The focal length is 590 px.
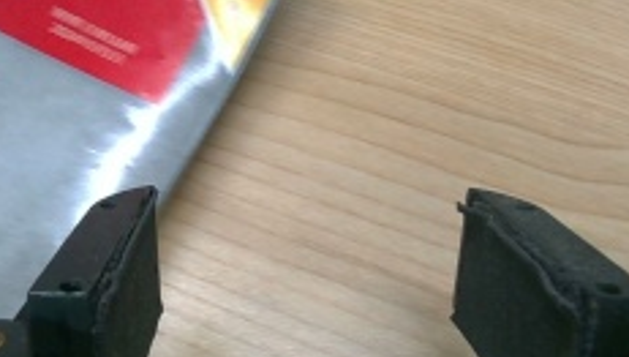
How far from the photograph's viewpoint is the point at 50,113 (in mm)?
134

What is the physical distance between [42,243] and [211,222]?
3.7 cm

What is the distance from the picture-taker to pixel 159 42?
141mm

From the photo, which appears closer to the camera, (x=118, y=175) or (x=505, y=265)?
(x=505, y=265)

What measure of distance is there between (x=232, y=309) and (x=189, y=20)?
0.230 ft

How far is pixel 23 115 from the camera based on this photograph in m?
0.133

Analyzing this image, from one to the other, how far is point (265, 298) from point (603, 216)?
7.5 cm

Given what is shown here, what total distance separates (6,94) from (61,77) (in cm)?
1.3

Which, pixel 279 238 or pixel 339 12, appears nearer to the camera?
pixel 279 238

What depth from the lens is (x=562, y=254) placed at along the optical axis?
0.239ft

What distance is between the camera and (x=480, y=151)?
0.470 ft

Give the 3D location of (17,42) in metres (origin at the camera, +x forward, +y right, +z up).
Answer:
(0.138, -0.072, 0.033)

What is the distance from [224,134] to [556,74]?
0.085 metres

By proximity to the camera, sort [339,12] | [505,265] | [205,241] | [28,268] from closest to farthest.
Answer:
[505,265]
[28,268]
[205,241]
[339,12]

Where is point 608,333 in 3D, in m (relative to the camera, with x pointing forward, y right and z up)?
(0.063, 0.030, -0.016)

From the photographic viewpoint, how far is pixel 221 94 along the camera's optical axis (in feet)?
0.460

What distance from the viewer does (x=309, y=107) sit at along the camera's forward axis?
15.1 cm

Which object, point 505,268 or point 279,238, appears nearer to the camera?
point 505,268

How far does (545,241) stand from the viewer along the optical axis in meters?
0.076

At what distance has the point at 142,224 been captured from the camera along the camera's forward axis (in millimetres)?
84

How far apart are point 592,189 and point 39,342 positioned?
11.9 centimetres

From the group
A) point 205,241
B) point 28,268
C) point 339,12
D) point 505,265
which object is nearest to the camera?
point 505,265

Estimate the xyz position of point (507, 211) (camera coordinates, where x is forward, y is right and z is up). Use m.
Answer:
(0.084, 0.026, -0.005)
